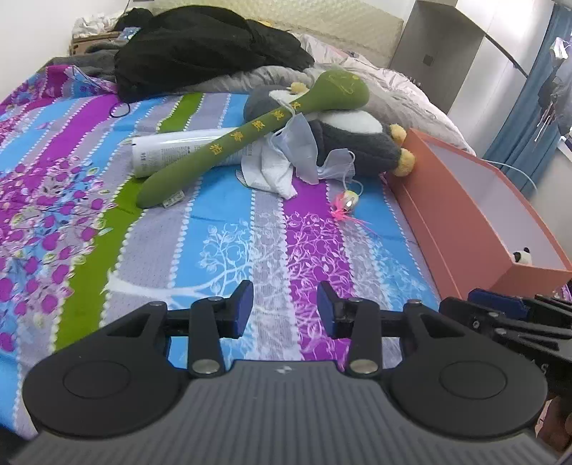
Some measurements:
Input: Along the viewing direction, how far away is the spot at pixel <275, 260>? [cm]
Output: 30.0 cm
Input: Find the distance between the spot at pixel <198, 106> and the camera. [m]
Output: 0.519 m
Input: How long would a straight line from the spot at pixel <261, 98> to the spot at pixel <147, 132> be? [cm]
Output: 21.3 cm
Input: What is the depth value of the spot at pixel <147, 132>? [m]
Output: 0.410 m
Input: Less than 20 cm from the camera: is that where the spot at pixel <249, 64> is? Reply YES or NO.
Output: NO
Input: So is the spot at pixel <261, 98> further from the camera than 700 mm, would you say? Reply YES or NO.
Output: NO
